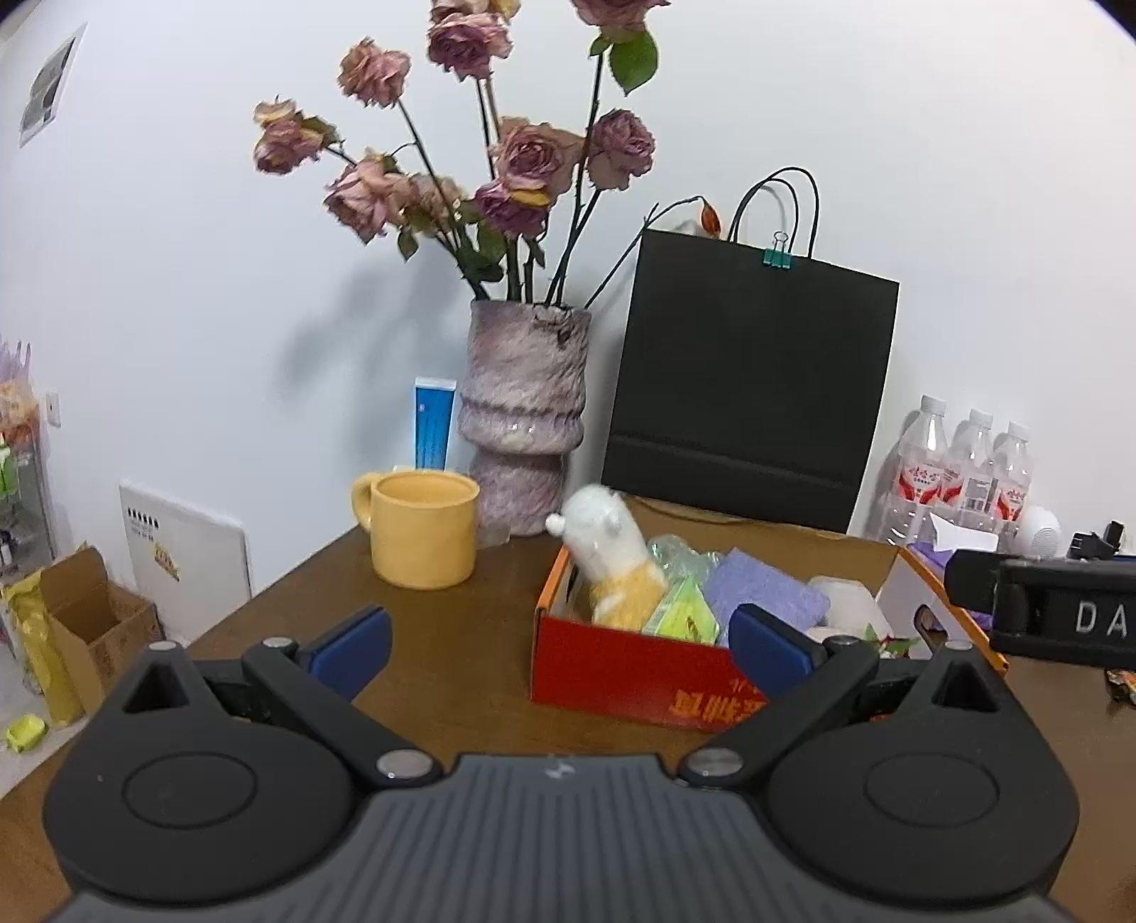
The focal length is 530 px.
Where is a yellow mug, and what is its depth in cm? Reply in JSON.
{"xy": [423, 530], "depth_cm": 41.7}
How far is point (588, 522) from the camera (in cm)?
35.8
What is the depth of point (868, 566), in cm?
47.4
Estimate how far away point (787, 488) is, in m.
0.477
